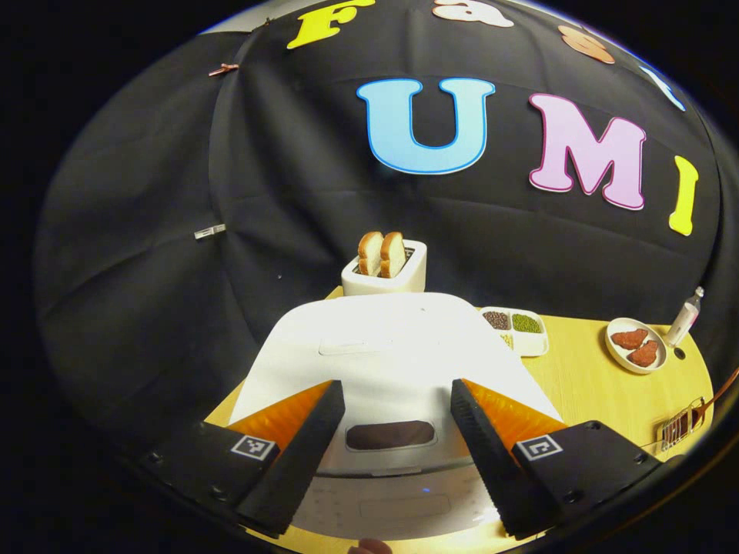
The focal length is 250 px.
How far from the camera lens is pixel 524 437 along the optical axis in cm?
6.6

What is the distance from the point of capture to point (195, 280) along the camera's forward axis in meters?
0.64

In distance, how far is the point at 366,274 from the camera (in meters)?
0.43

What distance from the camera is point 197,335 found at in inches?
25.80

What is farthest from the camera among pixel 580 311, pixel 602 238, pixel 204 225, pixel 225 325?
pixel 225 325

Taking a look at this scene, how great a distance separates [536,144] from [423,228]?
1.228 feet

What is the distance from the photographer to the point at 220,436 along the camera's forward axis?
6.6cm

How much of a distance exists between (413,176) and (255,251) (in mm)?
554

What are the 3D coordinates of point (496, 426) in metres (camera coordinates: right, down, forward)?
(0.056, 0.078, 0.081)

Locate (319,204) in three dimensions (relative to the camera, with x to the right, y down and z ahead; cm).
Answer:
(-13.8, -22.3, 63.5)

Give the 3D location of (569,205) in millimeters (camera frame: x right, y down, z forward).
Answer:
(460, -196, 412)

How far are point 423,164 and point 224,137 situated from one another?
634 millimetres

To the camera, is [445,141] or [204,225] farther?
[204,225]

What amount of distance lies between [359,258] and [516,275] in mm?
399

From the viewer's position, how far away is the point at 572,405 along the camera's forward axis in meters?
0.25

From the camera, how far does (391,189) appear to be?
0.56 meters

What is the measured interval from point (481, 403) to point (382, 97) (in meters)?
0.66

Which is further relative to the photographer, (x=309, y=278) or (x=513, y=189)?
(x=309, y=278)

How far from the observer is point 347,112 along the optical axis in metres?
0.48

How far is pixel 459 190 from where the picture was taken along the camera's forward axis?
0.50 m

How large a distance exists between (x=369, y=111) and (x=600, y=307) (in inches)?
34.81

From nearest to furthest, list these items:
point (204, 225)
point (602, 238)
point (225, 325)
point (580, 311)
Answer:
point (602, 238)
point (580, 311)
point (204, 225)
point (225, 325)
